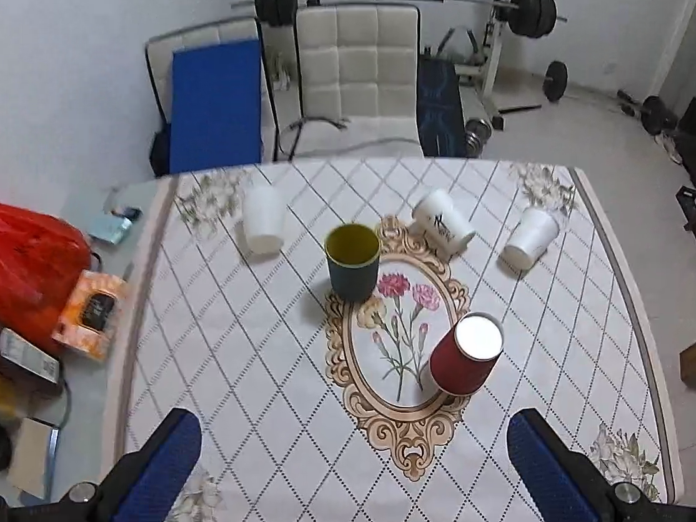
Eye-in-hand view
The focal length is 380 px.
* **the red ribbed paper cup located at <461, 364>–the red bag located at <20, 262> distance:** 0.74 m
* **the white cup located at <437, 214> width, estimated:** 0.07 m
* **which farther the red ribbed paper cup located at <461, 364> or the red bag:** The red bag
